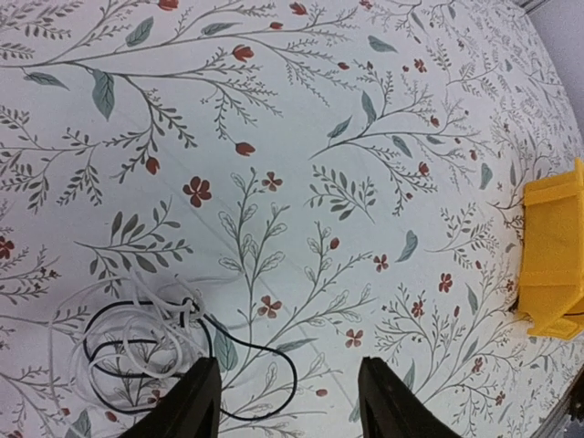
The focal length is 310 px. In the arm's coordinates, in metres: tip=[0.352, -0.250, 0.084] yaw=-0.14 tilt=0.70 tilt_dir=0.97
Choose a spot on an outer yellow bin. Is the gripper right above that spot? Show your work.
Outer yellow bin: at (550, 278)
Where the gripper would land: (241, 327)
Error right in the image ≈ 0.277 m
Error up in the image ≈ 0.011 m
Image right, in the arm's axes = (cos(yaw), sin(yaw)) = (cos(-0.14), sin(-0.14)) = (0.990, -0.140)
Image up, in the arm's axes = (-sin(yaw), cos(yaw)) = (0.140, 0.990)
Move = error right × image right + error up × image up = 0.277 × (0.990, -0.140) + 0.011 × (0.140, 0.990) = (0.276, -0.028) m
Target = tip + move = (0.352, -0.250) + (0.276, -0.028) = (0.628, -0.278) m
Length of the move = √(0.276² + (-0.028)²) = 0.277 m
Lined up (within 0.02 m)? 0.277 ≥ 0.02, so no
